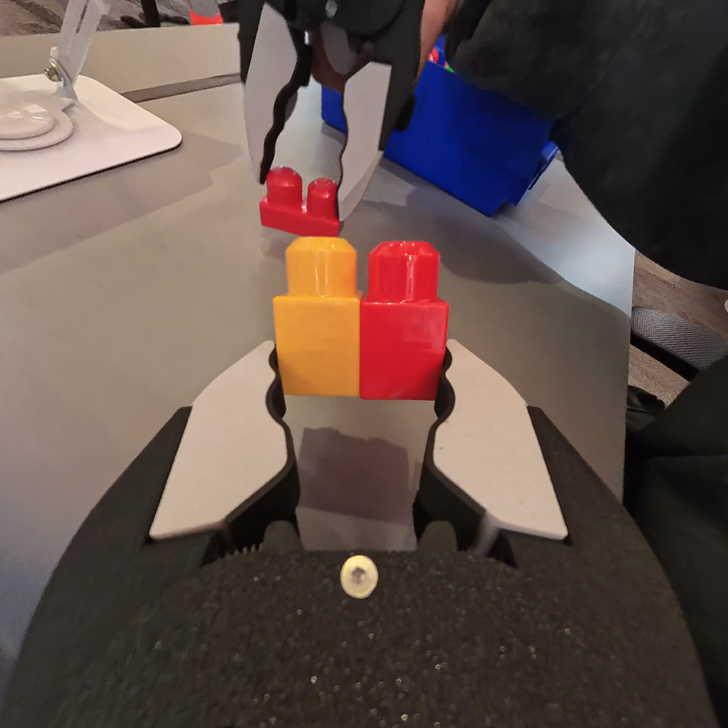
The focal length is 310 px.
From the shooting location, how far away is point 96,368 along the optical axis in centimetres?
17.8

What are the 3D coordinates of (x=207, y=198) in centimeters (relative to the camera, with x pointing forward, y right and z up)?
(27.9, -14.3, 15.2)

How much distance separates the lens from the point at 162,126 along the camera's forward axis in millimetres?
316

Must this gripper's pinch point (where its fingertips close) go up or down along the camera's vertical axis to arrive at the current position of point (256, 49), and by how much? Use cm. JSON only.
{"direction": "up", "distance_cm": 17.7}

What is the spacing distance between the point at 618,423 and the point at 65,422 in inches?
14.66

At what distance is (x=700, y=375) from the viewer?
253mm

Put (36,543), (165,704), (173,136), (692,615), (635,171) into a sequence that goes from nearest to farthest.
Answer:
(165,704), (36,543), (692,615), (635,171), (173,136)

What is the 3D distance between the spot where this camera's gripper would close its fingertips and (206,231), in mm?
200

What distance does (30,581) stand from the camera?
127mm

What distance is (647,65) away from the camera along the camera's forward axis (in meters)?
0.213

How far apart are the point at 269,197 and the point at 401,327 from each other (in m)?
0.193

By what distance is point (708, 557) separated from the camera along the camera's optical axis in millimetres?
184

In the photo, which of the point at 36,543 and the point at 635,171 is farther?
the point at 635,171

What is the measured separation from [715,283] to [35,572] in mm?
507

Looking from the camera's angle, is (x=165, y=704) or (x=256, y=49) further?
(x=256, y=49)

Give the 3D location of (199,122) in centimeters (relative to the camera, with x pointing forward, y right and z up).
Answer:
(34.3, -18.5, 27.2)

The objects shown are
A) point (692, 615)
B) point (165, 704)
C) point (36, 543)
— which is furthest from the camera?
point (692, 615)

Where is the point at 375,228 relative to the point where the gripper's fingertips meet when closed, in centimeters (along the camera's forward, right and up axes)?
(17.0, 1.3, 12.9)

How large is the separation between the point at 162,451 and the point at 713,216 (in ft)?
1.265

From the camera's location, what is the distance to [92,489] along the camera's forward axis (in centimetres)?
14.8

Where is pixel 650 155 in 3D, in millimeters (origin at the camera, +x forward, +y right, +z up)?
(240, 225, 164)

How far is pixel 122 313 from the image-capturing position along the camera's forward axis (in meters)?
0.200

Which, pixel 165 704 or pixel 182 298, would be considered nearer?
pixel 165 704

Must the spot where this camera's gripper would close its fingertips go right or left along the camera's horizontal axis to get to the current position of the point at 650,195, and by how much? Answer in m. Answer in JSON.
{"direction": "right", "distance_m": 0.241}

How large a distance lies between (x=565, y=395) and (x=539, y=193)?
1.158 feet

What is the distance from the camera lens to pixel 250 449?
0.075m

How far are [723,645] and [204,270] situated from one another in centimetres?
38.7
